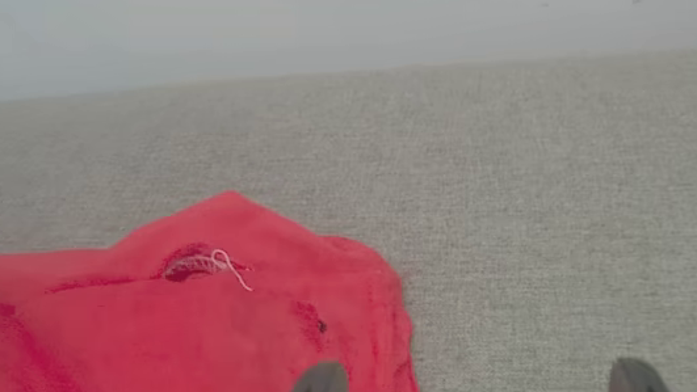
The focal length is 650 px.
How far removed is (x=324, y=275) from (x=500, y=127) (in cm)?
11.7

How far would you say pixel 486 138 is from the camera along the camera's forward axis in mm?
279

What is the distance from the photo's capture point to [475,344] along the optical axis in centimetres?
19.7

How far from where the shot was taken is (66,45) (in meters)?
0.56

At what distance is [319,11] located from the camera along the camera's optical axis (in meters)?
0.53

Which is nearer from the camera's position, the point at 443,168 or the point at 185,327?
the point at 185,327

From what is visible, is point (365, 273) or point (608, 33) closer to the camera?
point (365, 273)

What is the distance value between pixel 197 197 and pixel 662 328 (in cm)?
19.0

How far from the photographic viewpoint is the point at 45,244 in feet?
0.92

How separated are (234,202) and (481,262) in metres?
0.09

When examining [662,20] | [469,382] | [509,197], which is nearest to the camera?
[469,382]

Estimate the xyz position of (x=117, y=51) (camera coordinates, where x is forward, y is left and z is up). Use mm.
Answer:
(564, 179, 112)

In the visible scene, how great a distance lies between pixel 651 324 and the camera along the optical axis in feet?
0.62

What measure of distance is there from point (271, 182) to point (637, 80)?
0.18m

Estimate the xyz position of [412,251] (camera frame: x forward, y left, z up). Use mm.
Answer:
(233, -23, -20)

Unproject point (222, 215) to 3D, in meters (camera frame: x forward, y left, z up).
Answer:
(0.231, 0.042, -0.008)

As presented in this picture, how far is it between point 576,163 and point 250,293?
5.47 inches

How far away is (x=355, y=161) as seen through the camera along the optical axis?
0.28 m

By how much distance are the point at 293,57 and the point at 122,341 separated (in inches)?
14.90

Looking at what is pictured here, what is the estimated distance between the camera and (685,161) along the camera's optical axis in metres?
0.24

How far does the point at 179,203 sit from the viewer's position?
282mm

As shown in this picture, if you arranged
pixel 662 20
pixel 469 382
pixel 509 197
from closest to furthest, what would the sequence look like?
pixel 469 382 → pixel 509 197 → pixel 662 20
